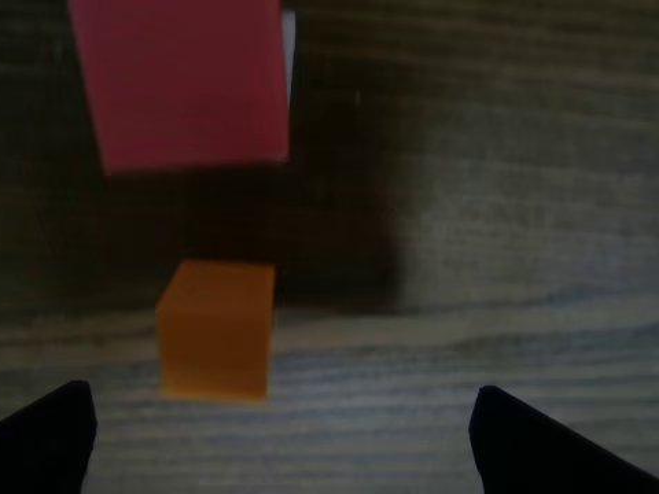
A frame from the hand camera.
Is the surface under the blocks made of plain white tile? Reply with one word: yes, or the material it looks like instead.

Wood

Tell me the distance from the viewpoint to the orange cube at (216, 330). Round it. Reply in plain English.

It's roughly 0.10 m from the lens.

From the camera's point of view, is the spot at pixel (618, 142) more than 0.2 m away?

No

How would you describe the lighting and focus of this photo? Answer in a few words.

Dim and blurry

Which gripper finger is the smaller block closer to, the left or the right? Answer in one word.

Left

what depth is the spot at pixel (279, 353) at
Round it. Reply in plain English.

Maybe 0.13 m.

